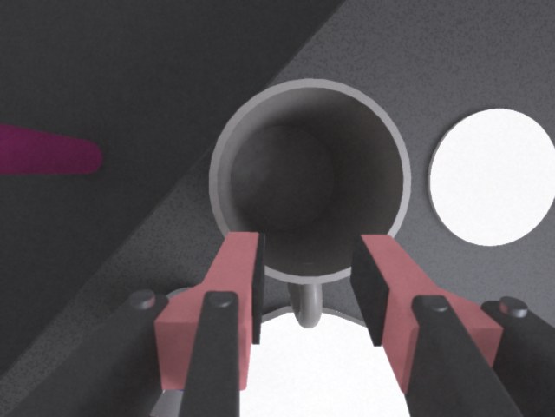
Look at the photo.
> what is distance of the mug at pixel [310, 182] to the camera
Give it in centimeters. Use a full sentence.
The camera is separated from the mug at pixel [310, 182] by 24 cm.
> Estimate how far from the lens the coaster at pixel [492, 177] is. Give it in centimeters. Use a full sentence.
From the viewpoint of this photo, the coaster at pixel [492, 177] is 25 cm away.
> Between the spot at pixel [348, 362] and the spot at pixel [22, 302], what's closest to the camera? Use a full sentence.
Between the spot at pixel [22, 302] and the spot at pixel [348, 362], the nearer to the camera turns out to be the spot at pixel [348, 362].
